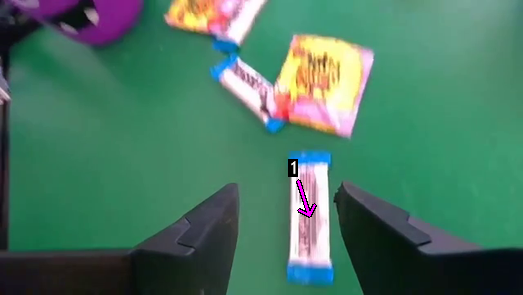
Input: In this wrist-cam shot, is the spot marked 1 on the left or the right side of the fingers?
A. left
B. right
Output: B
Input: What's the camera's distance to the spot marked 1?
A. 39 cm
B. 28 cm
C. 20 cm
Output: C
